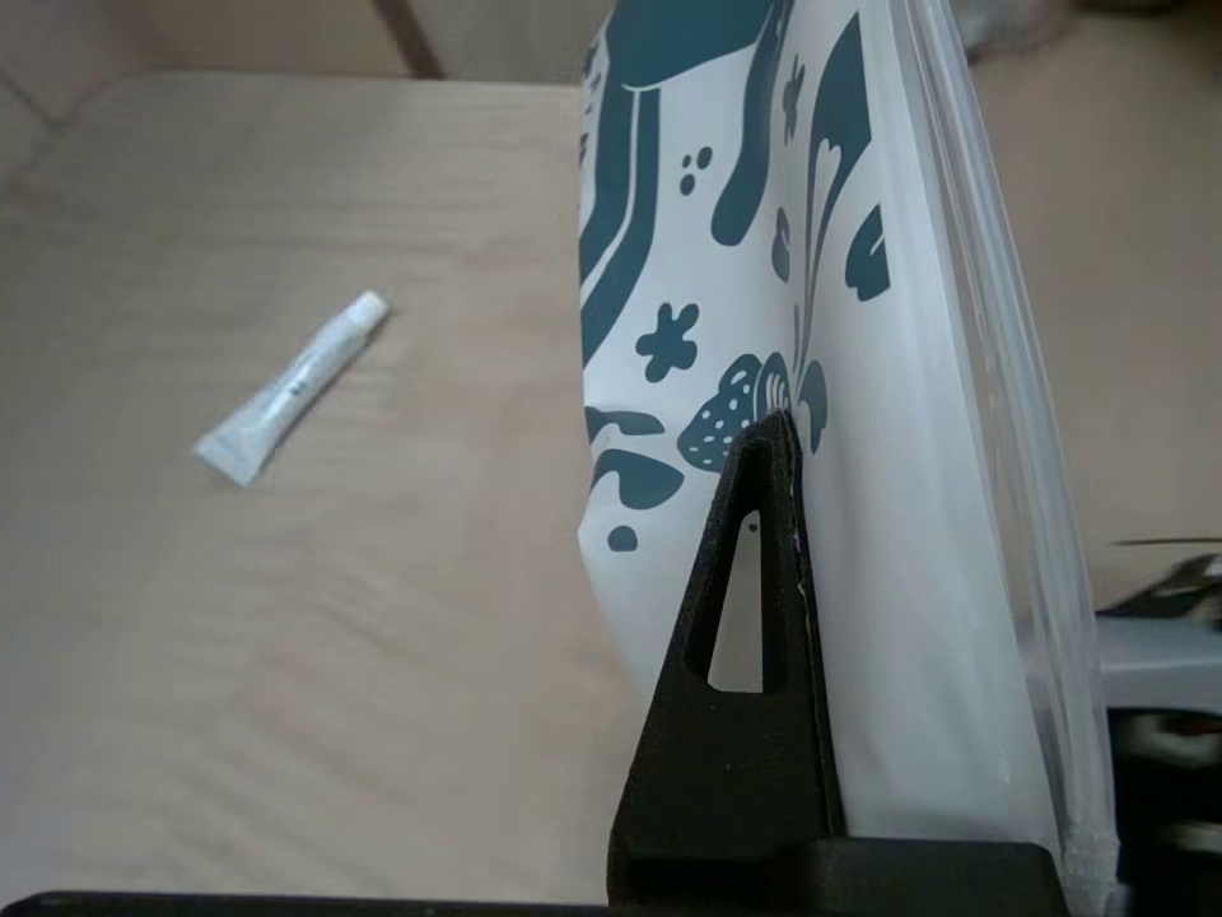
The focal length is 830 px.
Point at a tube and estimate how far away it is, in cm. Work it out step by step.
Location: (290, 389)
Endpoints: (216, 470), (386, 300)
Span in pixels = √((386 − 216)² + (470 − 300)²) = 240 px
Physical span ≈ 7.5 cm
Depth = focal length × physical span / span in pixels = 830 × 7.5 / 240 = 25.9 cm
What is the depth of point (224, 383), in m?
0.28
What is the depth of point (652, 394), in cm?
16.6
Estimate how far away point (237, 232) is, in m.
0.32
